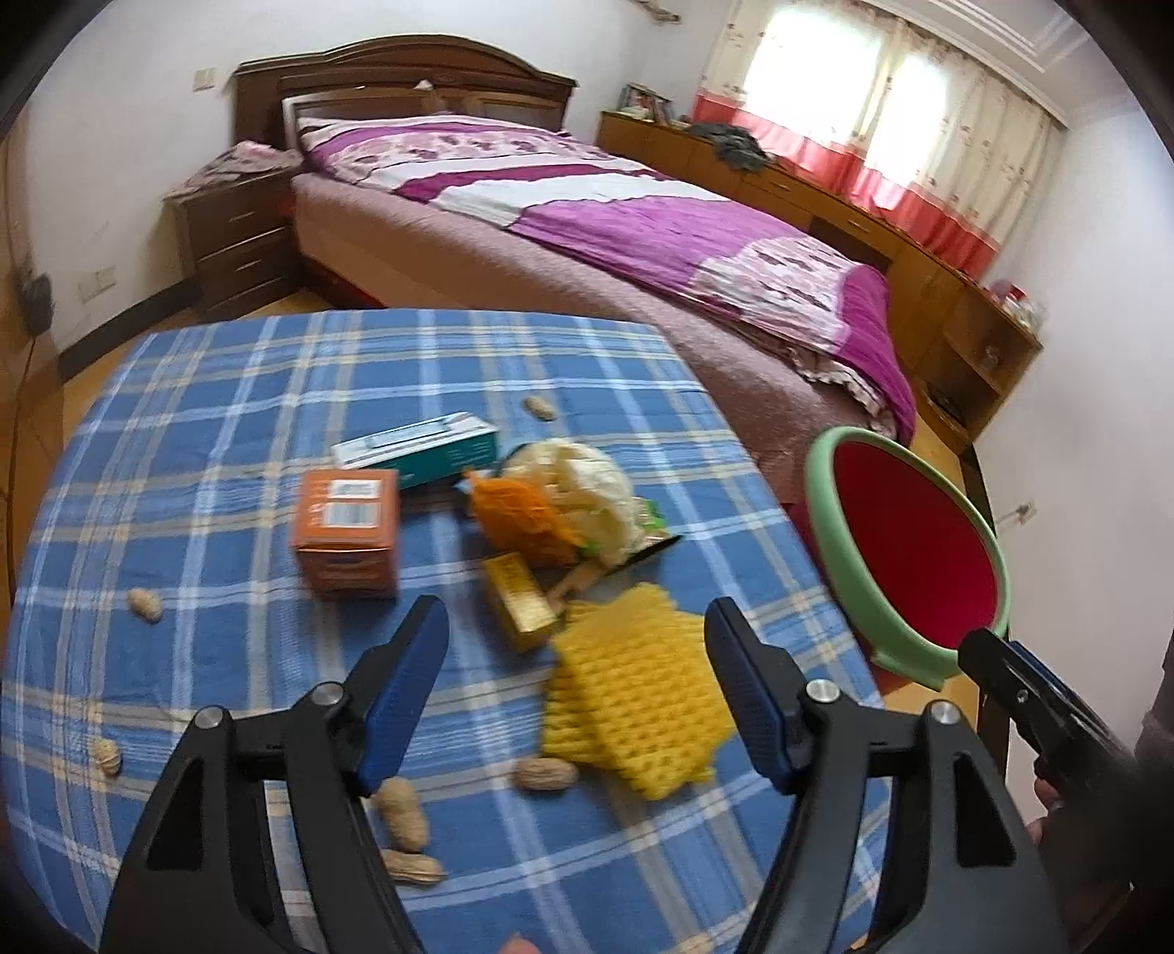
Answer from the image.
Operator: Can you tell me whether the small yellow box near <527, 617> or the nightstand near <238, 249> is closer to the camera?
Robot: the small yellow box
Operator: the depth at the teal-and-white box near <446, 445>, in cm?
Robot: 23 cm
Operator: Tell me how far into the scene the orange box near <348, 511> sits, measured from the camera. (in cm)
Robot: 17 cm
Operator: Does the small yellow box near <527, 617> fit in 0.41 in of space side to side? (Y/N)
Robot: N
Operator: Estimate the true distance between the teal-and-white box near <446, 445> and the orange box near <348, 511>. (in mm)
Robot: 72 mm
